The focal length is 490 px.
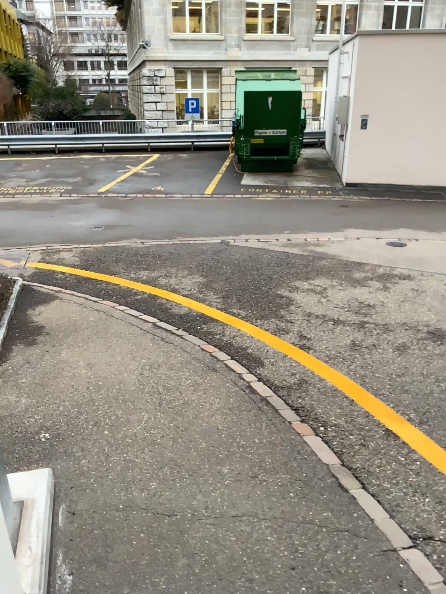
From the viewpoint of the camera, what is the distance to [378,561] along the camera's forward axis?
218cm

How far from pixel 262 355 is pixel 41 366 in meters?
1.75

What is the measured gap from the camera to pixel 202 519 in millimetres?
2406

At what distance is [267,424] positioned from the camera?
124 inches

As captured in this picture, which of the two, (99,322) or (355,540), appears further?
(99,322)

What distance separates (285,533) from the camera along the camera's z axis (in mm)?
2326

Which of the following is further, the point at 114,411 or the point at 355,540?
the point at 114,411

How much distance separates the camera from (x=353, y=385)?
11.6 feet

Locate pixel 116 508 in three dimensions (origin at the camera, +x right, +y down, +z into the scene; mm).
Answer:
(-532, 1095, 2469)

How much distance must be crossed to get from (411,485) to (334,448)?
459 mm

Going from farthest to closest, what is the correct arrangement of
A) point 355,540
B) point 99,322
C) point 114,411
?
point 99,322 > point 114,411 > point 355,540

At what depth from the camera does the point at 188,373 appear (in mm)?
3736

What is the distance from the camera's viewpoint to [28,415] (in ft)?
10.5

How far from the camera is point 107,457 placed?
2.82 metres

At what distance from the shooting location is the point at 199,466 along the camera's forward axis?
9.06 feet

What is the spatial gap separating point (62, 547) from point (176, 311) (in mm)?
2832

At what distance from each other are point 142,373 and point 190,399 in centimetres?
52

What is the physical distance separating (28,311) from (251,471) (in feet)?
10.0

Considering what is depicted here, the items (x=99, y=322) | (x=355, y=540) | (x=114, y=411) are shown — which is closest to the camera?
(x=355, y=540)

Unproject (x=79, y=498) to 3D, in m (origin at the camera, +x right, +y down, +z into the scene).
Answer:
(-0.73, 1.07, 2.52)

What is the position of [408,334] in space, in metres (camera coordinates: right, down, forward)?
(1.69, 0.39, 4.44)

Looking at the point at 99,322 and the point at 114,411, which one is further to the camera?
the point at 99,322

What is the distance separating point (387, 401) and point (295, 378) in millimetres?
684
